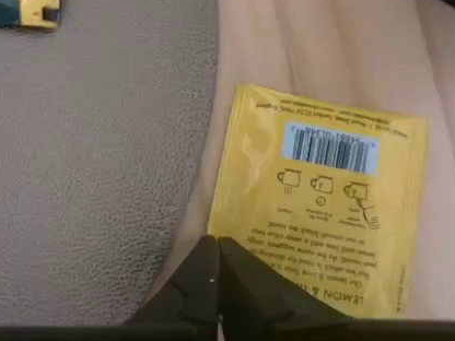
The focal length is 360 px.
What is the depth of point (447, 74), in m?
0.109
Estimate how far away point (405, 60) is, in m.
0.108
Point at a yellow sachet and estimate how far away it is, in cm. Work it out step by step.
Position in the image: (317, 193)
Endpoints: (217, 184), (416, 223)
Size in the image = sqrt((416 - 217)^2 + (223 - 184)^2) = 203 px
True size ≈ 5.9 cm
Depth = focal length * true size / size in the image = 360 * 5.9 / 203 = 10.5 cm
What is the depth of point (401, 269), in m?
0.100
